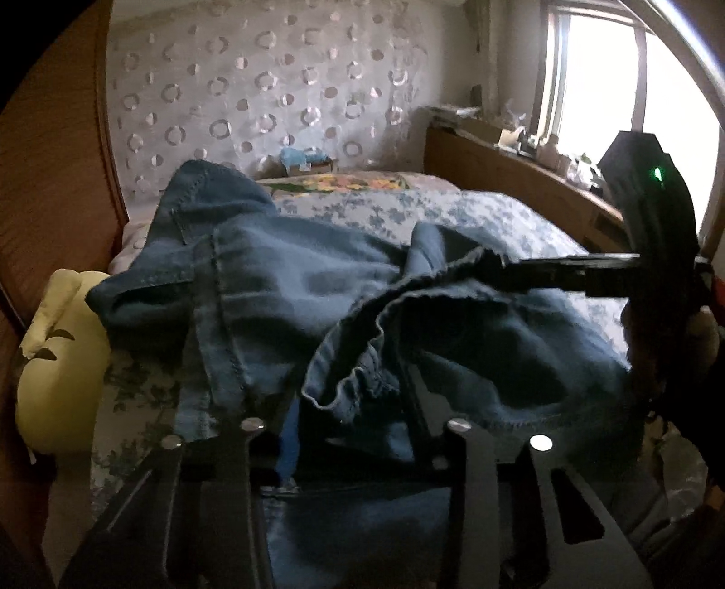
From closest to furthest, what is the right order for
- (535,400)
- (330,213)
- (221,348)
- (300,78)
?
(221,348)
(535,400)
(330,213)
(300,78)

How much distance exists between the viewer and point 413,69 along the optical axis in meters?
1.479

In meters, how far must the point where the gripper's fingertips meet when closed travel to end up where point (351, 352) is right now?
0.016

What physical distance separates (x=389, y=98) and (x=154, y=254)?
2.050m

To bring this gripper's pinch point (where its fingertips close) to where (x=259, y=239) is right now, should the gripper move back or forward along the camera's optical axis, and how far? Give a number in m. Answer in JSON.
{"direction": "forward", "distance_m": 0.025}

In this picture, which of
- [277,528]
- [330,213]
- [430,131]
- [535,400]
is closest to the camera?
[277,528]

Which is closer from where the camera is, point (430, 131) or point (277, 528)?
point (277, 528)

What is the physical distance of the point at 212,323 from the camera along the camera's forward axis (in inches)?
4.90

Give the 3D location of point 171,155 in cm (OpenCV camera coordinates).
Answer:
(-121.8, -100.4, 137.7)

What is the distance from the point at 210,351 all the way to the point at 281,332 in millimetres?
36

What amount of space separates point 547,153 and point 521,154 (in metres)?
0.180

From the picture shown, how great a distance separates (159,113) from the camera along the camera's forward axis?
1146 mm

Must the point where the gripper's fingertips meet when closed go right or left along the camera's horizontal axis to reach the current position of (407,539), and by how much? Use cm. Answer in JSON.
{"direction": "right", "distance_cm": 2.2}

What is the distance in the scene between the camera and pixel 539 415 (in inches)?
5.20

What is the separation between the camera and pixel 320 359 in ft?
0.376

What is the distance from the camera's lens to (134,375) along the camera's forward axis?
164 mm

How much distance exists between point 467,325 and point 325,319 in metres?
0.087

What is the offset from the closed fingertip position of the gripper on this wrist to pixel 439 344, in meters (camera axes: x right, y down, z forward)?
(0.049, -0.014, 0.025)

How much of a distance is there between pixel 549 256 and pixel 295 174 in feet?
5.396

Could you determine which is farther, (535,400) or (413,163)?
(413,163)

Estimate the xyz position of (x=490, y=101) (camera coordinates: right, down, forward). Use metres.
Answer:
(0.994, -1.504, 1.473)

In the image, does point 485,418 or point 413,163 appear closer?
point 485,418

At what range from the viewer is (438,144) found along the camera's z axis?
71.35 inches

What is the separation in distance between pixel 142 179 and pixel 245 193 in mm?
1860

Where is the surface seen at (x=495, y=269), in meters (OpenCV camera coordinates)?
(0.100, -0.027, 0.184)

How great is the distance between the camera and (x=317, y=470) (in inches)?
4.47

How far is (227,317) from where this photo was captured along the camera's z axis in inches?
4.90
